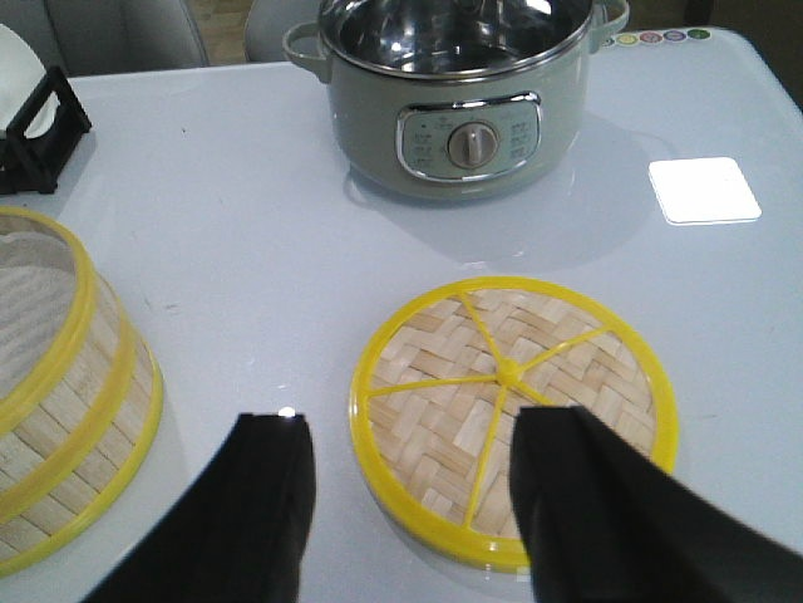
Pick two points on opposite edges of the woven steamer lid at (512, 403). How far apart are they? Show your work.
True size ≈ 21.9 cm
Opposite edges: (377, 495), (627, 326)
Size in the image = √((627 − 377)² + (495 − 326)²) = 302 px
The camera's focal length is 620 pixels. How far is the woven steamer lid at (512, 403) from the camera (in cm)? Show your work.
Distance = focal length × true size ÷ size in the image = 620 × 21.9 ÷ 302 = 45.0 cm
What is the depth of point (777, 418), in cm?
42.4
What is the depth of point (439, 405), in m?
0.414
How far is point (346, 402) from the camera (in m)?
0.459
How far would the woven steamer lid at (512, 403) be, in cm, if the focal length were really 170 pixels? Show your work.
Distance = focal length × true size ÷ size in the image = 170 × 21.9 ÷ 302 = 12.3 cm
